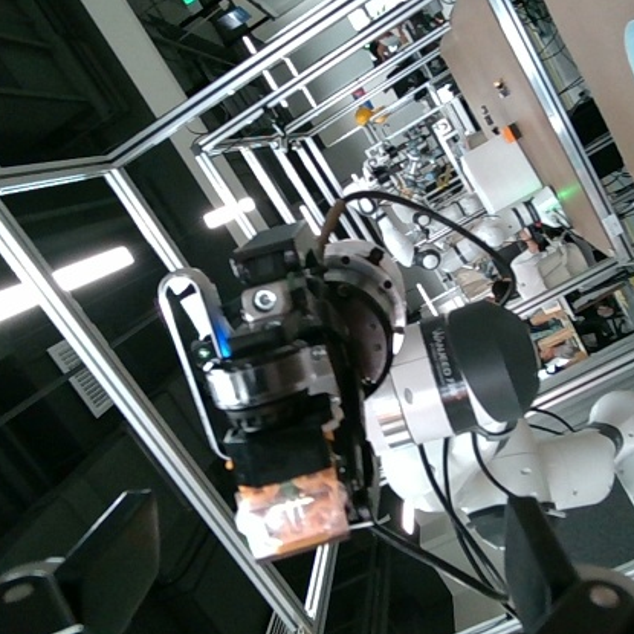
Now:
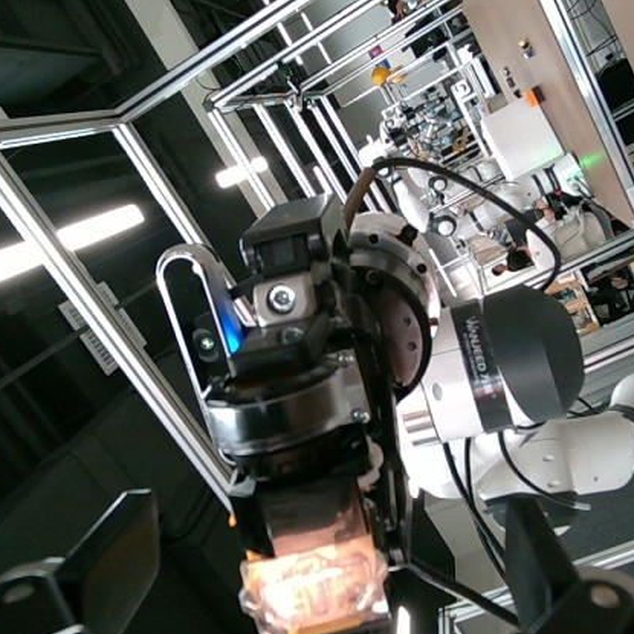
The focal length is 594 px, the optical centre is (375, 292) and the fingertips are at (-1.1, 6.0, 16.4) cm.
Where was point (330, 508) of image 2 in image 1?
[301, 450]
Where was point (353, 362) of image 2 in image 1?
[325, 356]
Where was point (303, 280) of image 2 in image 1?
[280, 286]
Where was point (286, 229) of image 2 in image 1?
[267, 248]
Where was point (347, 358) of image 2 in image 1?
[320, 352]
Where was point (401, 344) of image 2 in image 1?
[368, 346]
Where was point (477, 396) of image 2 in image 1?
[444, 399]
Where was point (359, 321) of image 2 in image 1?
[328, 321]
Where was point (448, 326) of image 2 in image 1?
[416, 337]
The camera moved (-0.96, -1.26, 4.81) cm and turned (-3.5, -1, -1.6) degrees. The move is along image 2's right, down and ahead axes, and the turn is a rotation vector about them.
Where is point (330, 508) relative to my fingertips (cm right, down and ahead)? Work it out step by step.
Same point in image 1: (301, 450)
Lens distortion: small
Corrected for the turn = (301, 450) rotated by (3.5, 1, 1.6) degrees = (309, 410)
Disparity in y = 410 − 508 = -98 px
Pixels from centre = 410 − 292 = 118 px
Depth = (focal length × move down − pixels from centre × move ahead) / disparity = (594 × (-1.26) − 118 × 4.81) / (-98) = (-748.44 − 567.58) / (-98) = -1316.02 / (-98) = 13.4 cm
Right of the camera = (x − centre x) × depth / focal length = (330 − 375) × 13.4 / 594 = -1.0 cm
Down from the camera = (y − centre y) × depth / focal length = (508 − 292) × 13.4 / 594 = 4.9 cm
From the fingertips = (right, down, depth) − fingertips = (-1.0, 4.9, 13.4) − (-1.1, 6.0, 16.4) = (0.1, -1.1, -3.0) cm
Between the fingers? maybe
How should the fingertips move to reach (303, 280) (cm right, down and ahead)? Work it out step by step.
Same point in image 1: (280, 286)
Lens distortion: small
Corrected for the turn = (280, 286) rotated by (3.5, 1, 1.6) degrees = (291, 247)
Disparity in y = 247 − 280 = -33 px
Pixels from centre = 247 − 292 = -45 px
Depth = (focal length × move down − pixels from centre × move ahead) / disparity = (594 × (-1.26) − (-45) × 4.81) / (-33) = (-748.44 − (-216.45)) / (-33) = -531.99 / (-33) = 16.1 cm
Right of the camera = (x − centre x) × depth / focal length = (303 − 375) × 16.1 / 594 = -2.0 cm
Down from the camera = (y − centre y) × depth / focal length = (280 − 292) × 16.1 / 594 = -0.3 cm
From the fingertips = (right, down, depth) − fingertips = (-2.0, -0.3, 16.1) − (-1.1, 6.0, 16.4) = (-0.9, -6.3, -0.3) cm
Between the fingers? no
